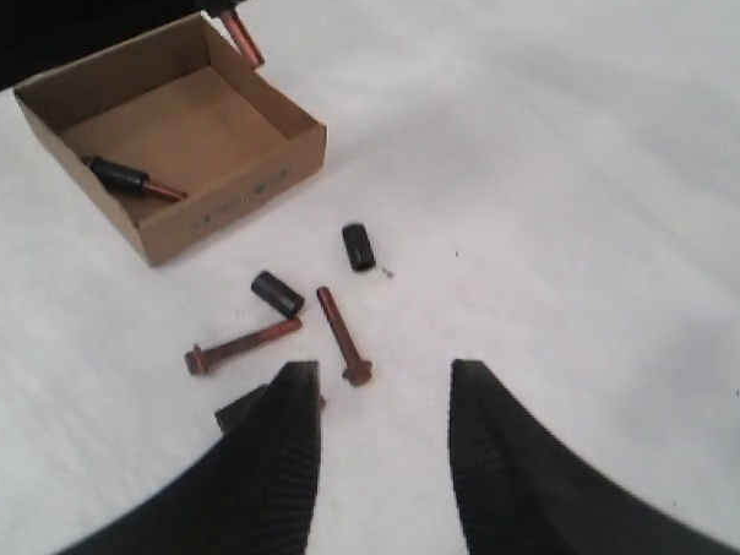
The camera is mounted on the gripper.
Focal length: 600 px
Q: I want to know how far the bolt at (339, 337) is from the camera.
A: around 39.2 cm
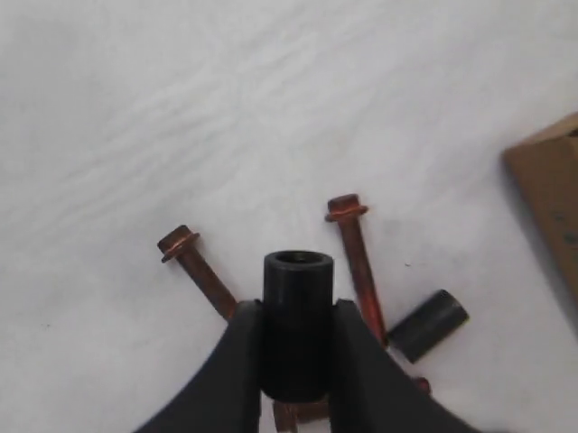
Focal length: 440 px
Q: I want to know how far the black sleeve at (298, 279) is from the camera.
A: around 10.4 cm
